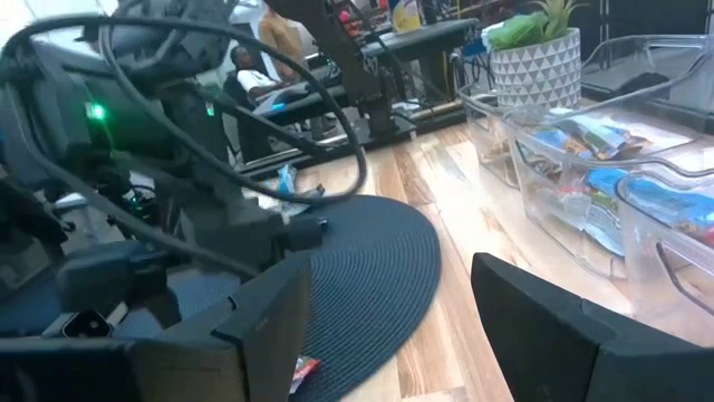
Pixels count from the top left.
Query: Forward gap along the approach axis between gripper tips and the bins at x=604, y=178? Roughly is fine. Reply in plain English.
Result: The fingertips would come level with the bins at x=604, y=178 after a forward move of 9 inches.
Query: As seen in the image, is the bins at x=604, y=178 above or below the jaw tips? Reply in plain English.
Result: In the image, the bins at x=604, y=178 is above the jaw tips.
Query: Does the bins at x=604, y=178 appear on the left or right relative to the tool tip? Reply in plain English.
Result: In the photo, the bins at x=604, y=178 are found to the right of the gripper.
